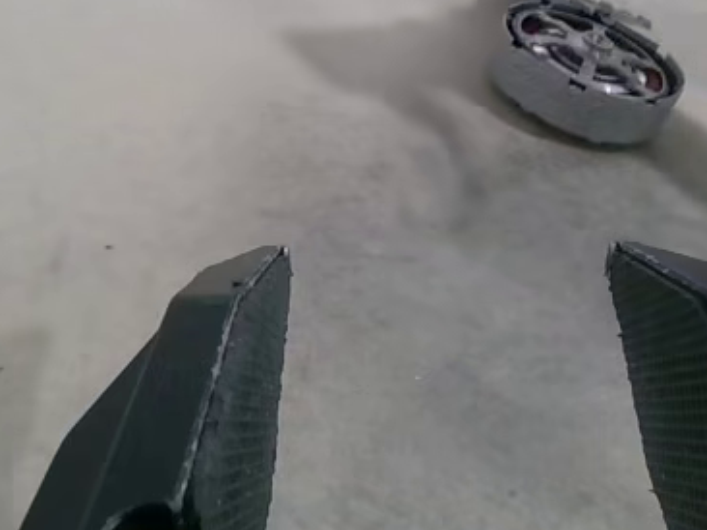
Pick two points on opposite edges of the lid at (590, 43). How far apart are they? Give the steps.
Physical size ~ 8.0 cm
Opposite edges: (507, 16), (678, 73)
Apparent size = sqrt((678 - 507)**2 + (73 - 16)**2) = 180 px
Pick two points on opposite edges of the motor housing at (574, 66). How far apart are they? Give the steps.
Physical size ~ 7.4 cm
Opposite edges: (511, 44), (677, 102)
Apparent size = sqrt((677 - 511)**2 + (102 - 44)**2) = 176 px
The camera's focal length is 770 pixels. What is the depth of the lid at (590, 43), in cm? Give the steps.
Depth = focal length * physical size / apparent size = 770 * 8.0 / 180 = 34.2 cm
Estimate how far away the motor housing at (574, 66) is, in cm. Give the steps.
Depth = focal length * physical size / apparent size = 770 * 7.4 / 176 = 32.4 cm
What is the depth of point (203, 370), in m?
0.070
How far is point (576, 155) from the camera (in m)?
0.322
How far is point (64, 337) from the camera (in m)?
0.195
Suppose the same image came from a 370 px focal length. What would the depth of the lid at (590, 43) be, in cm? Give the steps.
Depth = focal length * physical size / apparent size = 370 * 8.0 / 180 = 16.4 cm
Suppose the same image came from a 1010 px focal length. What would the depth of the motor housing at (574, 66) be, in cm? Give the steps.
Depth = focal length * physical size / apparent size = 1010 * 7.4 / 176 = 42.5 cm
